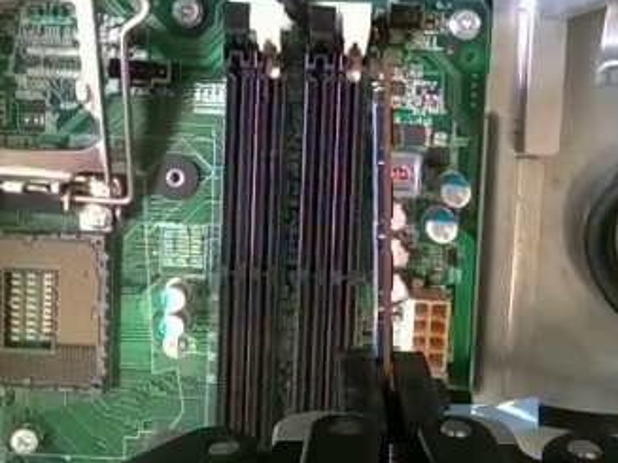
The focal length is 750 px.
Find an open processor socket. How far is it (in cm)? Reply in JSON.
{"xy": [25, 314], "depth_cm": 19.8}
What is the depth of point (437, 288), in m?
0.194
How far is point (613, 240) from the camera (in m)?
0.210
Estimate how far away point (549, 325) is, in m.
0.215
